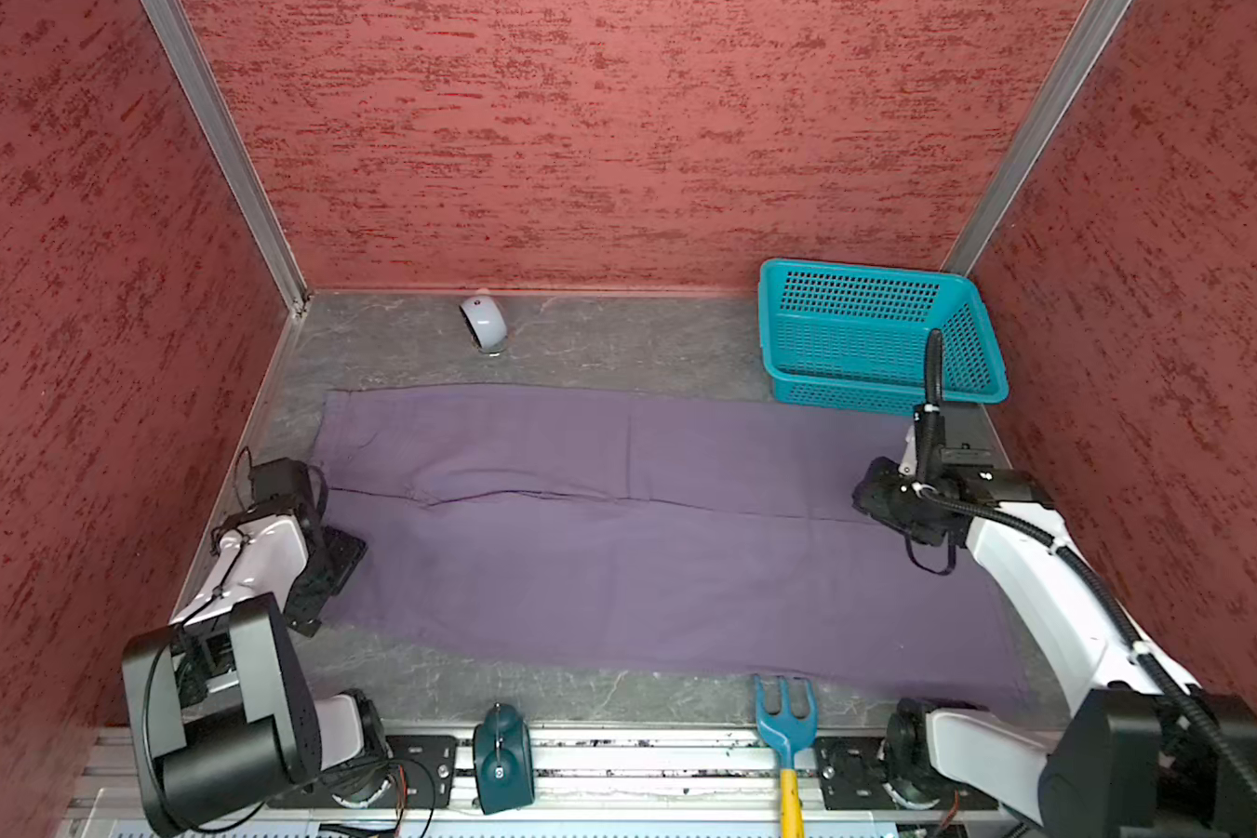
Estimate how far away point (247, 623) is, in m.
0.45
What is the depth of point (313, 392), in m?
1.09
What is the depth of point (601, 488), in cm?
97.1
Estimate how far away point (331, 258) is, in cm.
121.3
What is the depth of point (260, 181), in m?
1.09
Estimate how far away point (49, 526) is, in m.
0.70
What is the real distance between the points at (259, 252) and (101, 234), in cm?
38.7
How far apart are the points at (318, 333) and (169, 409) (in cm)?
31.4
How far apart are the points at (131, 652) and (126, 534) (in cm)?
47.6
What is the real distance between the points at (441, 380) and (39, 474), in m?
0.53
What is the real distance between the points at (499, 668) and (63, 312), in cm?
63.4
